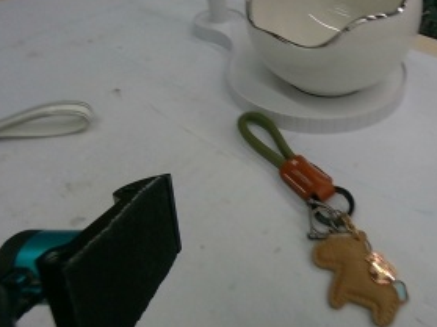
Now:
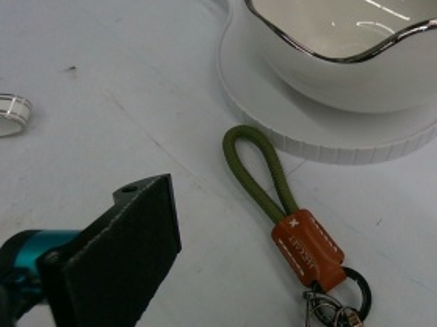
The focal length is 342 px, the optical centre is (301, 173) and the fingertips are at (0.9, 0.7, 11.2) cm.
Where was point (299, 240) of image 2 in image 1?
[299, 171]
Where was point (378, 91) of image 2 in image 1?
[343, 70]
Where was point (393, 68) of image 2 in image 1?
[350, 52]
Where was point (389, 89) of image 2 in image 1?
[350, 69]
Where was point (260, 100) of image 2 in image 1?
[262, 95]
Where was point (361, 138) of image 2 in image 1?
[337, 112]
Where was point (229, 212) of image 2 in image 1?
[246, 166]
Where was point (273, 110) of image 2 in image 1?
[271, 100]
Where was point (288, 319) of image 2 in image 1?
[297, 225]
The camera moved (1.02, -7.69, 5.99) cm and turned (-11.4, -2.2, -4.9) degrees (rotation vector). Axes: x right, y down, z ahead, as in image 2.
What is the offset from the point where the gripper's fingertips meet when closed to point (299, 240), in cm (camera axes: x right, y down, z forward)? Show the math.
Match in image 1: (299, 171)
Lens distortion: small
Corrected for the turn = (299, 171) rotated by (11.4, 2.2, 4.9) degrees = (315, 102)
Parallax in y = 102 - 240 = -138 px
Pixels from centre = 102 - 173 = -71 px
Depth = (focal length * move down - pixels from centre * move ahead) / parallax = (342 * (-7.69) - (-71) * 5.99) / (-138) = (-2629.98 - (-425.29)) / (-138) = -2204.69 / (-138) = 16.0 cm
Right of the camera = (x - centre x) * depth / focal length = (299 - 301) * 16.0 / 342 = -0.1 cm
Down from the camera = (y - centre y) * depth / focal length = (240 - 173) * 16.0 / 342 = 3.1 cm
Offset = (right, down, depth) - fingertips = (-0.1, 3.1, 16.0) - (0.9, 0.7, 11.2) = (-1.0, 2.4, 4.8) cm
If I closed now, would that point be between the fingertips? no
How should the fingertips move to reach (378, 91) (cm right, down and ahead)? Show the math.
Match in image 1: (343, 70)
Lens distortion: small
Corrected for the turn = (343, 70) rotated by (11.4, 2.2, 4.9) degrees = (373, -6)
Parallax in y = -6 - 91 = -97 px
Pixels from centre = -6 - 173 = -179 px
Depth = (focal length * move down - pixels from centre * move ahead) / parallax = (342 * (-7.69) - (-179) * 5.99) / (-97) = (-2629.98 - (-1072.21)) / (-97) = -1557.77 / (-97) = 16.1 cm
Right of the camera = (x - centre x) * depth / focal length = (378 - 301) * 16.1 / 342 = 3.6 cm
Down from the camera = (y - centre y) * depth / focal length = (91 - 173) * 16.1 / 342 = -3.9 cm
Offset = (right, down, depth) - fingertips = (3.6, -3.9, 16.1) - (0.9, 0.7, 11.2) = (2.7, -4.6, 4.9) cm
If I closed now, would that point be between the fingertips? no
